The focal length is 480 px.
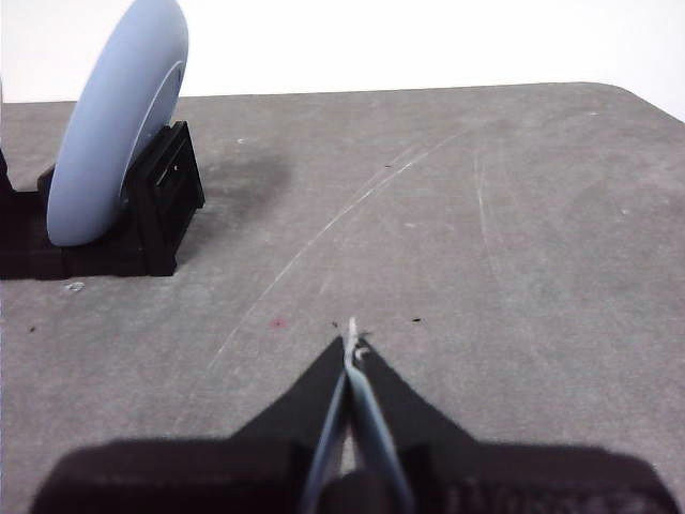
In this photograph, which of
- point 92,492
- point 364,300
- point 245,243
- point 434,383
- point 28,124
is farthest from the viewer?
point 28,124

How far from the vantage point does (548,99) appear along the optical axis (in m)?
0.684

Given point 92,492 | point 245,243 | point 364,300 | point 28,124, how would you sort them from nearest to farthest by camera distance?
1. point 92,492
2. point 364,300
3. point 245,243
4. point 28,124

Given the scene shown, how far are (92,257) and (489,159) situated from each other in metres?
0.390

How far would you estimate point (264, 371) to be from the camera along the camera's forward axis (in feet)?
0.911

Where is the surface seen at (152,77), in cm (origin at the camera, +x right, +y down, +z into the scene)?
(-11.8, -10.6, 28.8)

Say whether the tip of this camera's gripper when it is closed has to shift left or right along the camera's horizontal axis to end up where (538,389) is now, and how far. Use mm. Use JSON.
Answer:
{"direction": "right", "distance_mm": 102}

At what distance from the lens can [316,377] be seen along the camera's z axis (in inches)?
4.01

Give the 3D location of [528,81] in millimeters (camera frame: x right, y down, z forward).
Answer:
(267, -261, 730)

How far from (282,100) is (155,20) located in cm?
43.2

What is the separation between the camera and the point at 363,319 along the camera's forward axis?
0.312m

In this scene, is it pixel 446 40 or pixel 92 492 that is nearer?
pixel 92 492

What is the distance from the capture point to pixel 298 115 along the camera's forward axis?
2.143ft

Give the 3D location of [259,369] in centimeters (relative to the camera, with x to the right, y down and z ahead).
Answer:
(-5.3, 6.6, 27.8)

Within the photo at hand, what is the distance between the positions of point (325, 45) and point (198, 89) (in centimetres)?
20.1

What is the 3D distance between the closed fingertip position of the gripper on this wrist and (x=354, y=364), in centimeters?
2.3

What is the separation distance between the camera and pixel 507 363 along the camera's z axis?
27.8 centimetres

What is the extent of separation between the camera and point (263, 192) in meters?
0.467

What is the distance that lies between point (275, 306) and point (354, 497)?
0.248m

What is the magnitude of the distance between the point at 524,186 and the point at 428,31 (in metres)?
0.343

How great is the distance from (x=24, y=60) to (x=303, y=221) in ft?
1.852

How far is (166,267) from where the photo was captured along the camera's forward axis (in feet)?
1.161

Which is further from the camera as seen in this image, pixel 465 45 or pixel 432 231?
pixel 465 45

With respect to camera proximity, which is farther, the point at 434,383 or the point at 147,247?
the point at 147,247

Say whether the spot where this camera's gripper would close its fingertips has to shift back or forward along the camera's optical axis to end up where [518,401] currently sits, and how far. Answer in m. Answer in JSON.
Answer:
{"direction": "forward", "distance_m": 0.122}

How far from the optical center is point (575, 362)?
0.277m

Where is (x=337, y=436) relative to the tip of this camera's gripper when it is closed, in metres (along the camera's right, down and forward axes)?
(-0.003, 0.016, -0.022)
